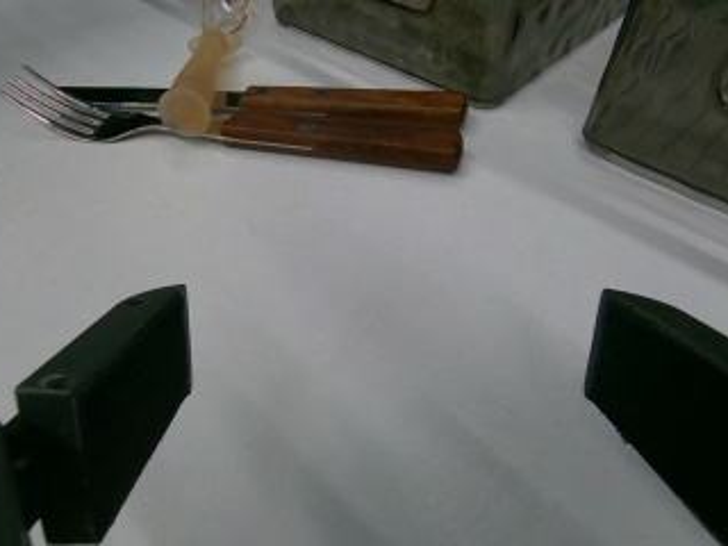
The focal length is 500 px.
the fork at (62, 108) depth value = 23.4 cm
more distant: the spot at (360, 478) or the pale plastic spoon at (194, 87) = The pale plastic spoon at (194, 87)
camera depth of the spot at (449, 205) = 18.2 cm
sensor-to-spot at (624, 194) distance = 18.2 cm
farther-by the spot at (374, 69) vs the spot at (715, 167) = 7.1 cm
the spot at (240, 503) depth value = 12.0 cm
